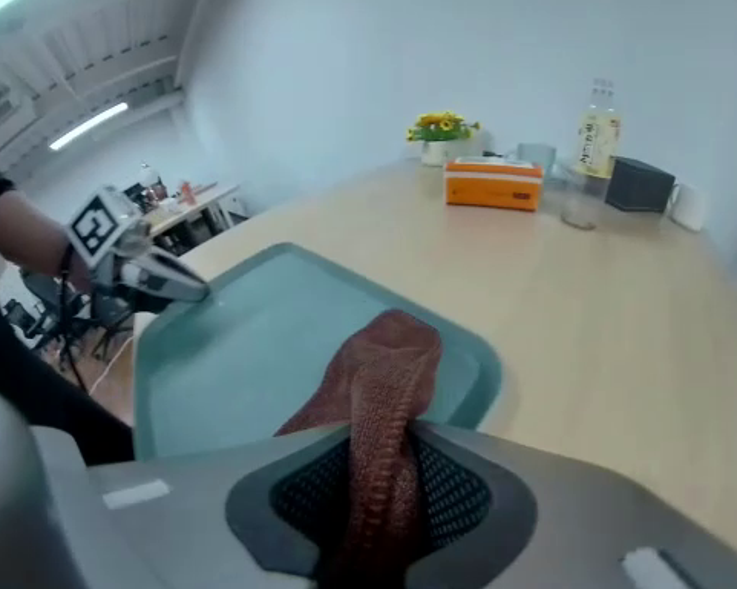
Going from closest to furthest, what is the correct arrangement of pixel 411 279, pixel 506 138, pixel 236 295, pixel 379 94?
pixel 411 279 < pixel 236 295 < pixel 506 138 < pixel 379 94

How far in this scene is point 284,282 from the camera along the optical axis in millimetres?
278

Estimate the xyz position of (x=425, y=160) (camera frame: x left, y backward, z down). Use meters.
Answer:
(-0.179, -0.685, -0.443)

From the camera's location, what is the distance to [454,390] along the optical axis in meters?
0.136

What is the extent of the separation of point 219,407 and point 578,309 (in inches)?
12.72

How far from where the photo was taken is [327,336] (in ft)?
0.645

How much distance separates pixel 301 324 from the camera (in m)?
0.215

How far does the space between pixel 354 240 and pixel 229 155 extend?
9.255 ft

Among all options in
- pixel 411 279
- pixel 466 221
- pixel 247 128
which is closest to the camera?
pixel 411 279

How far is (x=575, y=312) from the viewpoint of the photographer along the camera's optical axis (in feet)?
0.524

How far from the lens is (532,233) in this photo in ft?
0.885

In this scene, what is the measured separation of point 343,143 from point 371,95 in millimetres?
310

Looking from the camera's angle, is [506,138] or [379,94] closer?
[506,138]

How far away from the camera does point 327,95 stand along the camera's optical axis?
3.189ft

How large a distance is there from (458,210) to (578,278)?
22.0 centimetres

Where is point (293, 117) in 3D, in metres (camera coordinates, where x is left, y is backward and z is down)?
(0.485, -1.229, -1.104)

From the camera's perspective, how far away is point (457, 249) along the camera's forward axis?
0.266 metres

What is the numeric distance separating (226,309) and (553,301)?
35.6 centimetres

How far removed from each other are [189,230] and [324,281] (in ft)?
5.444

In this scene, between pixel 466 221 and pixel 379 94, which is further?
pixel 379 94

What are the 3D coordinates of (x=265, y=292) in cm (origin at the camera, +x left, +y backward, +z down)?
(12.5, -27.0, -0.3)

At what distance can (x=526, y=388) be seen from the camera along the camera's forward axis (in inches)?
4.90

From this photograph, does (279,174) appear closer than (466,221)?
No
